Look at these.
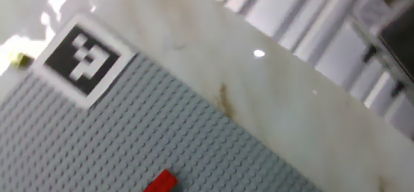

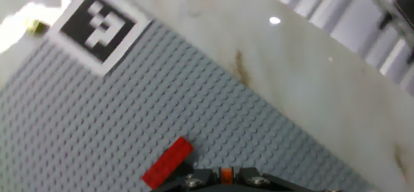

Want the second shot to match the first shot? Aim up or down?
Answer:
Up.
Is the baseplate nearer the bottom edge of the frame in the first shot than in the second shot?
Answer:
Yes.
